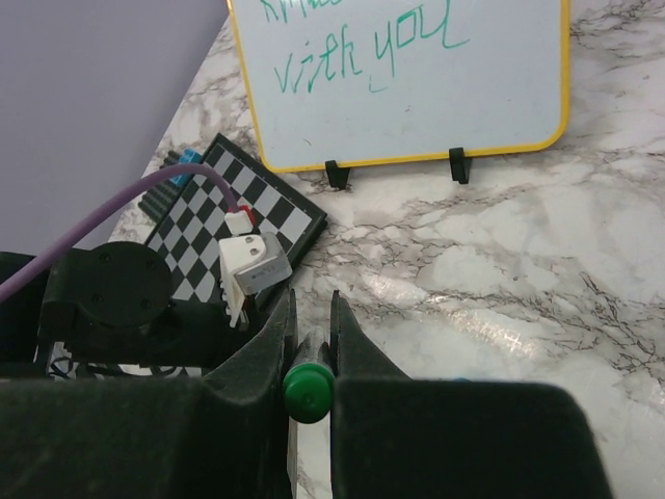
Report the depth value at point (x=268, y=360).
Point (x=268, y=360) lies at roughly 8.7 cm from the camera.
Quick one: depth of point (x=105, y=301)?
Relative to the camera, point (x=105, y=301) sits at a depth of 24.0 cm.
So how far away from us is point (x=145, y=63) in this picture?
The estimated depth of point (x=145, y=63) from the camera is 81.1 cm.
Who is nearer to the camera, point (x=594, y=295) or point (x=303, y=28)?
Between point (x=594, y=295) and point (x=303, y=28), the one more in the foreground is point (x=594, y=295).
what's the real distance point (x=303, y=28) to point (x=268, y=360)
Measured in 3D, the distance from point (x=303, y=28) to point (x=268, y=360) is 43.2 cm.
